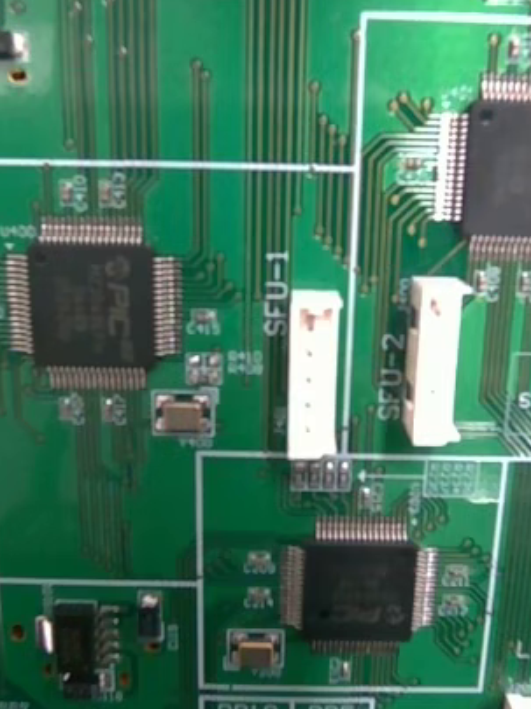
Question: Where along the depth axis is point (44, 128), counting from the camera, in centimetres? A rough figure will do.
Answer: Approximately 5 centimetres.

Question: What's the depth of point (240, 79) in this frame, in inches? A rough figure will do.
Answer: Approximately 2 inches.

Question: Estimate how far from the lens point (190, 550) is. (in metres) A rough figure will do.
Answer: Approximately 0.06 metres.

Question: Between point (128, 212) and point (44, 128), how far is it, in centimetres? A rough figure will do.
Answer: Approximately 1 centimetre.

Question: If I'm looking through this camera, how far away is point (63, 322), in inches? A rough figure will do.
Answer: Approximately 2 inches.

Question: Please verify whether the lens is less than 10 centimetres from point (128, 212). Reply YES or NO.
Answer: YES.

